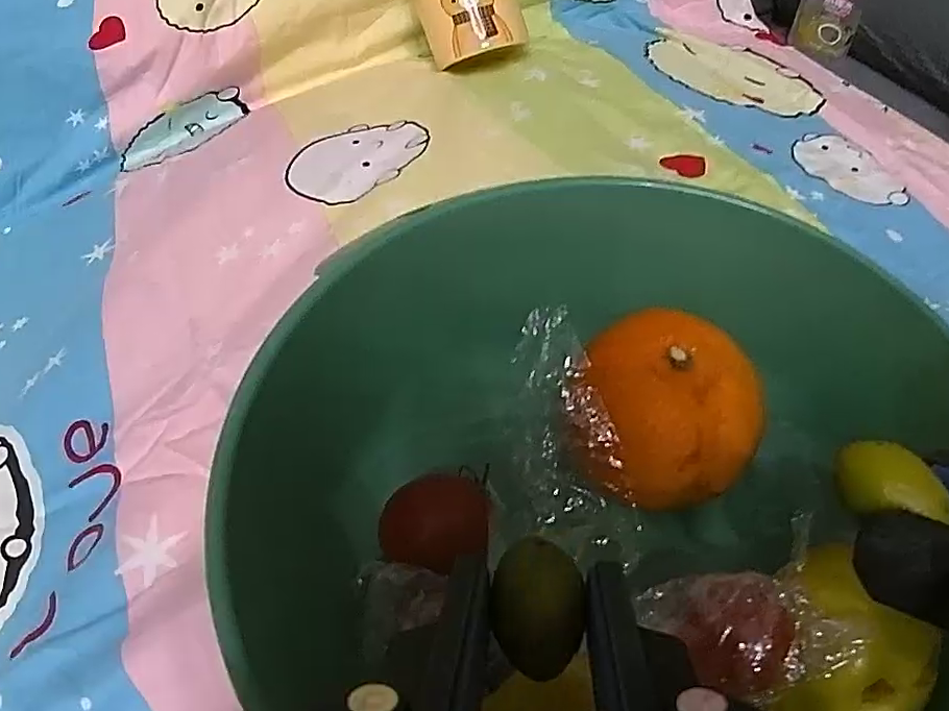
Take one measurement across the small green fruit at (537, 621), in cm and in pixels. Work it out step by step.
True size ≈ 2.8 cm
Opposite edges: (537, 536), (537, 682)
Size in the image = 682 − 536 = 146 px
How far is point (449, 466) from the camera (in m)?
0.196
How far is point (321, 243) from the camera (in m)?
0.282
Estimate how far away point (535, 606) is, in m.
0.112
